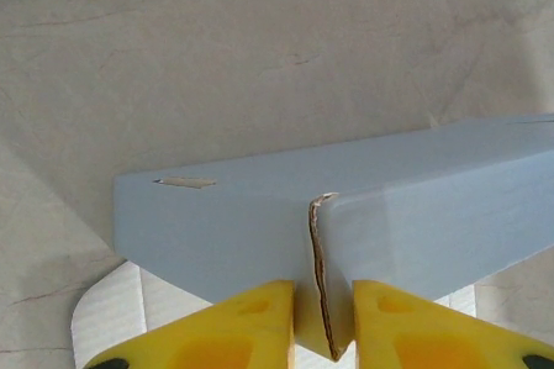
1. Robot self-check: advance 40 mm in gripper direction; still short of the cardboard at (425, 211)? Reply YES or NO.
NO
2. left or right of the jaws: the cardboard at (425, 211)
right
